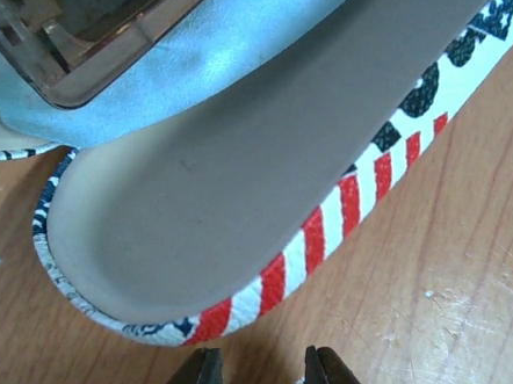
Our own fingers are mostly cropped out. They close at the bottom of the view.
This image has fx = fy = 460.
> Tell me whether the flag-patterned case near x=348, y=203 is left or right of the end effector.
Right.
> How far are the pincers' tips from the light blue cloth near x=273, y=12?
80 millimetres.
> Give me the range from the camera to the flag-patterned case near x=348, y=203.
64 millimetres.
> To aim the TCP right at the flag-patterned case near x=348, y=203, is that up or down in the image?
Up.
